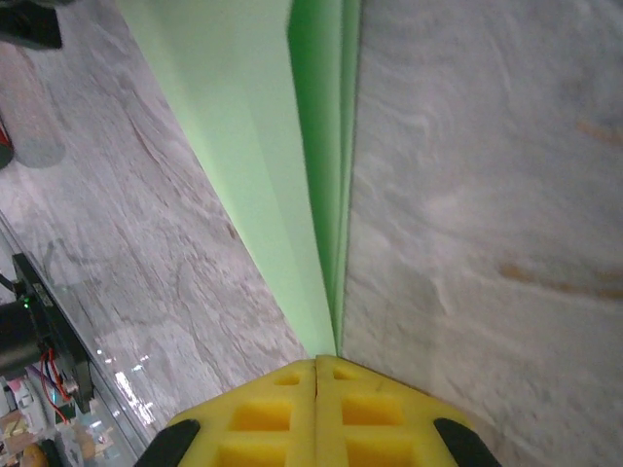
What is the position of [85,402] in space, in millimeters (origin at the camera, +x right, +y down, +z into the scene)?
(-197, 145, 325)

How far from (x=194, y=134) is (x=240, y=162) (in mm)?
24

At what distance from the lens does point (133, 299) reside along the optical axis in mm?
185

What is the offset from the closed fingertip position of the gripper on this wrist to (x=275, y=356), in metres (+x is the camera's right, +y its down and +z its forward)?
(-0.012, 0.000, 0.016)

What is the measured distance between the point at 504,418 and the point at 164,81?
0.395 feet

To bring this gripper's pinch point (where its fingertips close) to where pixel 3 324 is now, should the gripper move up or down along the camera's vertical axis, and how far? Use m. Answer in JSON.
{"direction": "down", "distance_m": 0.044}

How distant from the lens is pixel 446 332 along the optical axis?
68 mm

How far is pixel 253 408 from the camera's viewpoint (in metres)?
0.07

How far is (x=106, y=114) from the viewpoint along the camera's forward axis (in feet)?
0.51

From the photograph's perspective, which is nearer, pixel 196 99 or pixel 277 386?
pixel 277 386

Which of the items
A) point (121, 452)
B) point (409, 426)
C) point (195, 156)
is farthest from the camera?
point (121, 452)

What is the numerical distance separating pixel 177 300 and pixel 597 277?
0.444 feet

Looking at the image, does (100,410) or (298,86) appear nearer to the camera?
(298,86)

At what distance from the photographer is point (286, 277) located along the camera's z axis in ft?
0.30

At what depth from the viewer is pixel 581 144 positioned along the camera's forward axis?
4.8 cm

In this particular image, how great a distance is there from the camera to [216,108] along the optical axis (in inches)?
3.80

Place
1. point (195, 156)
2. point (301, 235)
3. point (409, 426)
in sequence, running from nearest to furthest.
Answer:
point (409, 426)
point (301, 235)
point (195, 156)

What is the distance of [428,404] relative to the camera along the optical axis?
0.222ft

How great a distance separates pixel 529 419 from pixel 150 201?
13.5 centimetres

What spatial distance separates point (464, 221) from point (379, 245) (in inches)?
0.71

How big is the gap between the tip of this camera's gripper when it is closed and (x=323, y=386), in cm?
1.8

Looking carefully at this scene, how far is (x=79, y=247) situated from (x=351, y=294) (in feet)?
0.71

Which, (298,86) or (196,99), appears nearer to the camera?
(298,86)

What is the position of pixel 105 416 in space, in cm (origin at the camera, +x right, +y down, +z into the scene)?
(-17.0, 15.0, 30.9)

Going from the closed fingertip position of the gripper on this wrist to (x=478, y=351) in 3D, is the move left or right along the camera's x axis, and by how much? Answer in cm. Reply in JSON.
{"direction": "right", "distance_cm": 2.7}

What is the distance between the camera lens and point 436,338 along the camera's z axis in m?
0.07

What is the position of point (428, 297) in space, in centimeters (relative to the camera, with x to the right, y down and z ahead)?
(2.1, 1.2, 6.9)
